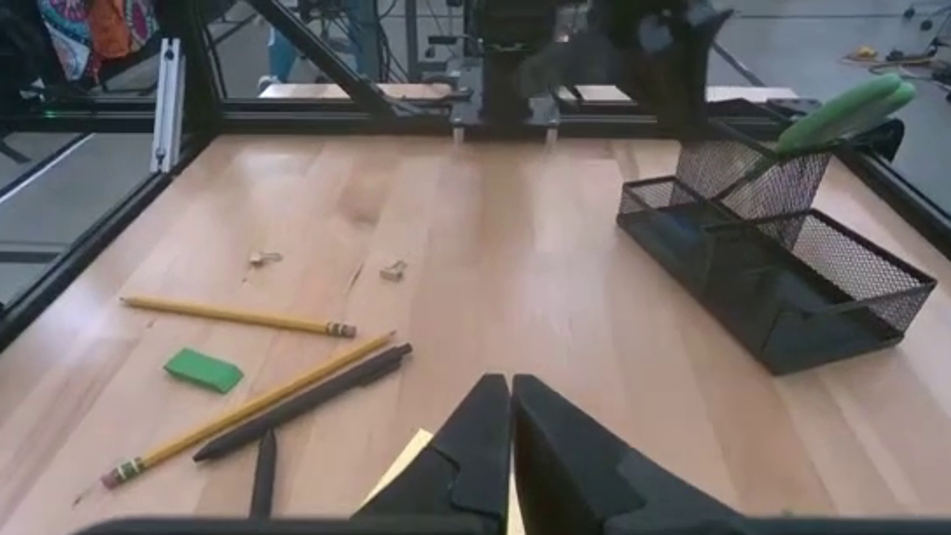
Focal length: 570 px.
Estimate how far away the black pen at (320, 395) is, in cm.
33.4
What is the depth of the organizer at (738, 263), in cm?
41.2
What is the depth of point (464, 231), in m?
0.50
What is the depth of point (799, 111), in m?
0.66
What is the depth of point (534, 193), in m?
0.55
